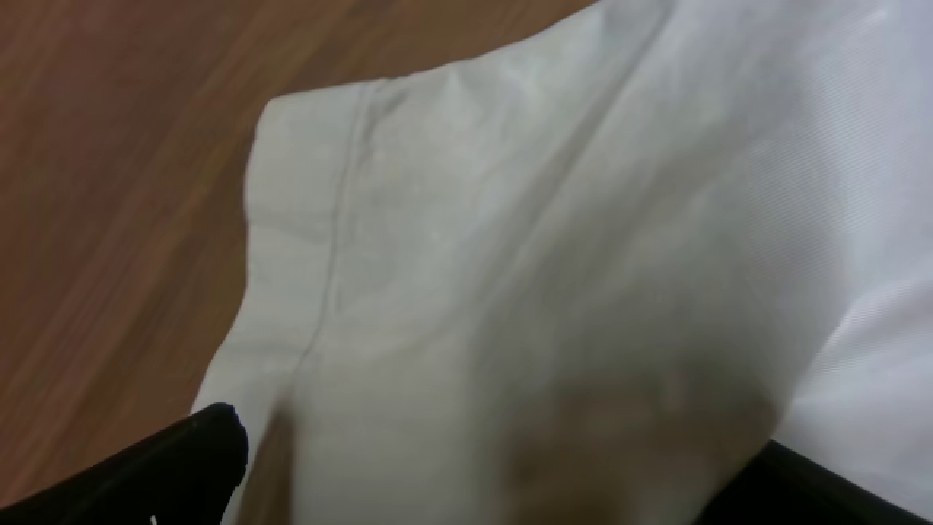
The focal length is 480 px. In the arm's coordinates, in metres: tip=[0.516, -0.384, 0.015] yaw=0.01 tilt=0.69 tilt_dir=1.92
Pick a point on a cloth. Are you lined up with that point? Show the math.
Cloth: at (591, 285)
Where the gripper would land if lowered vertically: (484, 418)
Offset right in the image ≈ 0.026 m
Offset up in the image ≈ 0.031 m
Image right, in the arm's axes = (cos(yaw), sin(yaw)) = (cos(0.01), sin(0.01)) = (1.000, 0.010)
Image up, in the arm's axes = (-sin(yaw), cos(yaw)) = (-0.010, 1.000)
Move = offset right · image right + offset up · image up = 0.026 · (1.000, 0.010) + 0.031 · (-0.010, 1.000) = (0.026, 0.031) m
Target = tip + move = (0.516, -0.384) + (0.026, 0.031) = (0.542, -0.353) m
Distance to move = √(0.026² + 0.031²) = 0.040 m
Lined up (within 0.02 m)? 0.040 ≥ 0.02, so no
